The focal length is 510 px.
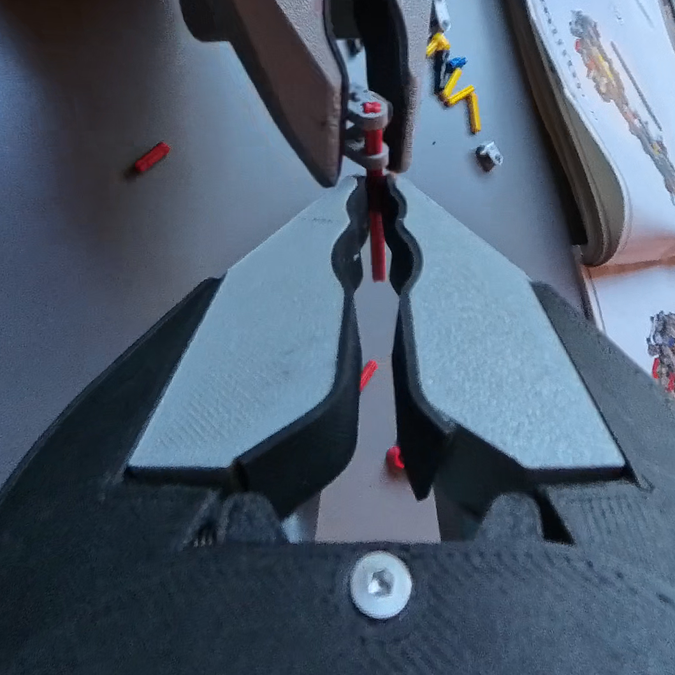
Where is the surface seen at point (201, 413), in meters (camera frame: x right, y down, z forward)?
(-0.018, 0.009, 0.076)

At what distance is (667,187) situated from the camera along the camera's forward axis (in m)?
0.313

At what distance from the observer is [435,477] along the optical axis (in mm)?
79

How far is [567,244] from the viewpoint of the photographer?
0.979 ft

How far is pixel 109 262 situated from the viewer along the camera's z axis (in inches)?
7.22

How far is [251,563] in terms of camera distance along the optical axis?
5.8 cm

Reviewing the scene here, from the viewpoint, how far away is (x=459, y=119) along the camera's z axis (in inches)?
10.42

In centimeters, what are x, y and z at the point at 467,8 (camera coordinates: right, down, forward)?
(8.0, -20.2, 27.3)

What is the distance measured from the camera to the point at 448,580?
0.056 meters

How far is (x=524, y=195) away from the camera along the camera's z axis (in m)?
0.285

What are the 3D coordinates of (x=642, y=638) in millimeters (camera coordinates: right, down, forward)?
(28, 26, 51)

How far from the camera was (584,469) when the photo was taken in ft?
0.220
